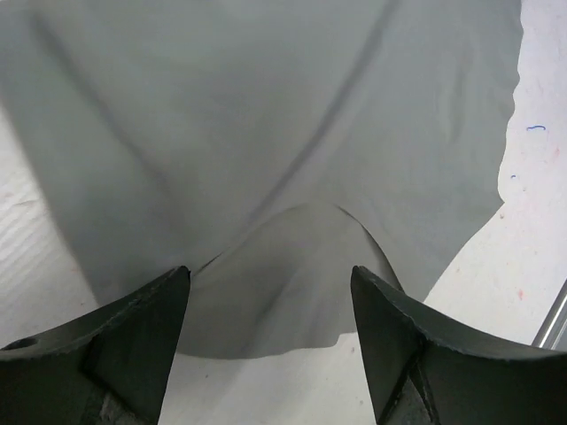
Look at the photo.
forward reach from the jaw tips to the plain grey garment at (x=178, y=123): 0.045 m
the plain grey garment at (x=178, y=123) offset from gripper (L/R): Left 0.038 m
